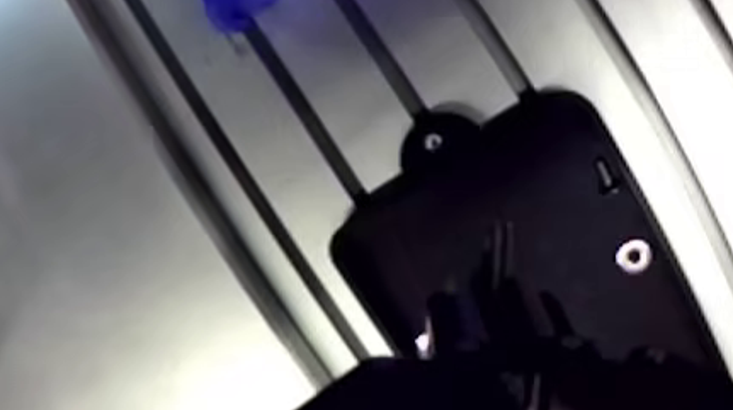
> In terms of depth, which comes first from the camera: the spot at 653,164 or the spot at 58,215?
spot at 653,164
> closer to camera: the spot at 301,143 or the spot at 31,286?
spot at 301,143
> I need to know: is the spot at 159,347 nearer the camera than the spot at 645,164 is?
No.
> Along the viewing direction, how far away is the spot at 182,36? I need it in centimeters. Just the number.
34.3
